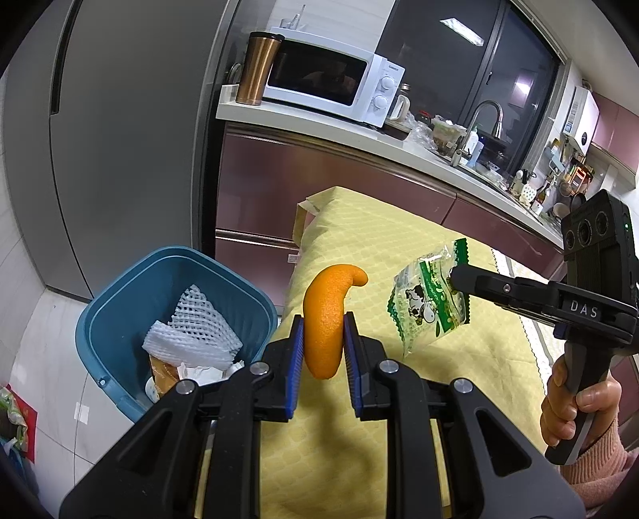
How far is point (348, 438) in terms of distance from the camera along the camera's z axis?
131 millimetres

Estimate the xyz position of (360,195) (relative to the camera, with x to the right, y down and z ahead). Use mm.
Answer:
(71, -116, 442)

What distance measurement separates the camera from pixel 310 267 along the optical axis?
0.254 metres

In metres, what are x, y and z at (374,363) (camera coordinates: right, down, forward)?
(0.019, 0.039, 0.084)

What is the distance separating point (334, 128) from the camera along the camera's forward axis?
550 mm

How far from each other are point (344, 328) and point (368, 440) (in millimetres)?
98

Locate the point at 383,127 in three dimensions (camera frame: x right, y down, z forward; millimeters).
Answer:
(225, -478, 792)

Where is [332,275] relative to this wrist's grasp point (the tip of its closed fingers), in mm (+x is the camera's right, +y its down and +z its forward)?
(6, -25, 1)

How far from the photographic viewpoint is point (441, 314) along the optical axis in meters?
0.128

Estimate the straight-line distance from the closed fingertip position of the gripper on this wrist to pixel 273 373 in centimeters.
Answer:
5.4

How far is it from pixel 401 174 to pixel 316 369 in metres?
0.664

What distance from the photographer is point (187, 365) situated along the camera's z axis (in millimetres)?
268

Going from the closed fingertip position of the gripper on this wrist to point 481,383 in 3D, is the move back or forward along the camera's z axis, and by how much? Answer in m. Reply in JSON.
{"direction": "forward", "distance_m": 0.061}

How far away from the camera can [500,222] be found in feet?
2.642

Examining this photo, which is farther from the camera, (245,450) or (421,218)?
(421,218)

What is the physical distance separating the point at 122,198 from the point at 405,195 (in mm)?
807

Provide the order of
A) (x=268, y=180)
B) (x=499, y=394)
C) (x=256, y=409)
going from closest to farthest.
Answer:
(x=256, y=409) < (x=499, y=394) < (x=268, y=180)

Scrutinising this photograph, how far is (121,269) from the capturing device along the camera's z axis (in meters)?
0.609

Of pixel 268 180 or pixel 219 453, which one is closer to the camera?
pixel 219 453

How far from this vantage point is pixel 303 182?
637 millimetres

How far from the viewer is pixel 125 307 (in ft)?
0.727

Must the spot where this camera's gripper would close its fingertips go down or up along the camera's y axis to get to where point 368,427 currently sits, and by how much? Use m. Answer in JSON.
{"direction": "down", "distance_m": 0.085}

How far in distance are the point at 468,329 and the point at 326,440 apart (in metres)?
0.218

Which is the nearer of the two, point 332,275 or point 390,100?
point 332,275

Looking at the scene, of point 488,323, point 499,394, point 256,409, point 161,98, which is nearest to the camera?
point 256,409

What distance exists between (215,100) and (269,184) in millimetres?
272

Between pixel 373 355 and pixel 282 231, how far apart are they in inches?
26.35
